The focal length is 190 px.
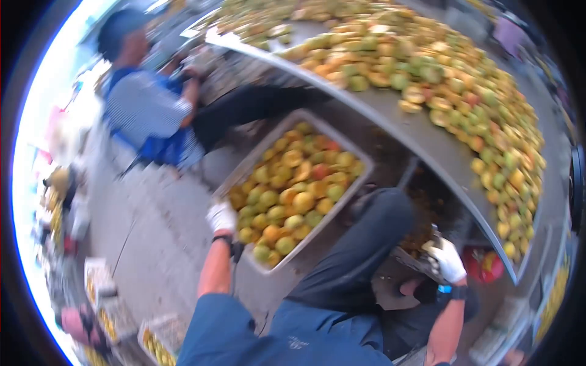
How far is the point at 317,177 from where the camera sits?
0.611 m

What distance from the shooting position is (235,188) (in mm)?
656

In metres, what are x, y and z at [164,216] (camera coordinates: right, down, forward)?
(-0.810, 0.169, 0.910)

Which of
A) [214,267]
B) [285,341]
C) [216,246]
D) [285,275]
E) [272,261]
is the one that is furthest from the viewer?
[285,275]

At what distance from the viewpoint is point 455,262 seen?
30.5 cm

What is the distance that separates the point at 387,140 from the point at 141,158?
1.112 metres

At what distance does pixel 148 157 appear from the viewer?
0.590 m

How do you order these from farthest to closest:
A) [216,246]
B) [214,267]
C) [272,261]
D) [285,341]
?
[272,261] → [216,246] → [214,267] → [285,341]

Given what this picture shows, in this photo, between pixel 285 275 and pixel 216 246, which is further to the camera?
pixel 285 275

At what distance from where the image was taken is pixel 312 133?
647 mm

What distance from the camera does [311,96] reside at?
93.3 cm

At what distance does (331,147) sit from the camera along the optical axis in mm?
648

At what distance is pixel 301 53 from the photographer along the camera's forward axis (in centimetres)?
52.8

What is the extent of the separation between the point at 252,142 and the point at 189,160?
1.193ft

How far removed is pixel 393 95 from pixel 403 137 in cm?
18.2

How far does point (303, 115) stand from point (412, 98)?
392mm

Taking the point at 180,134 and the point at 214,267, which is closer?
the point at 214,267

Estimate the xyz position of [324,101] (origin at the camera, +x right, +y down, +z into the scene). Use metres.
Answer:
(0.139, -0.475, 0.936)

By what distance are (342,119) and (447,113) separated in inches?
22.66

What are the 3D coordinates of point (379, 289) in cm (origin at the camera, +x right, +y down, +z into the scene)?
(37.4, 47.2, 72.7)

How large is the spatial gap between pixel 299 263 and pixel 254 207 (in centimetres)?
34.1

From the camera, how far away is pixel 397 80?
455mm
